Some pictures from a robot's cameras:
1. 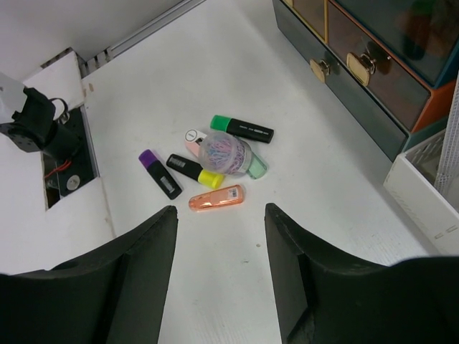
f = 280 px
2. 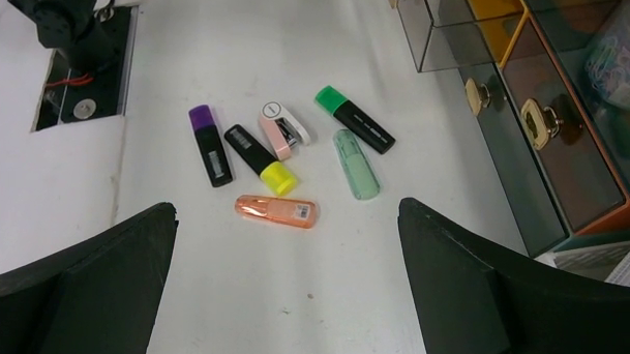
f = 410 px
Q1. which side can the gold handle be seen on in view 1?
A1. Right.

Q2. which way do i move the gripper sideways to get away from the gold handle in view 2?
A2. Left.

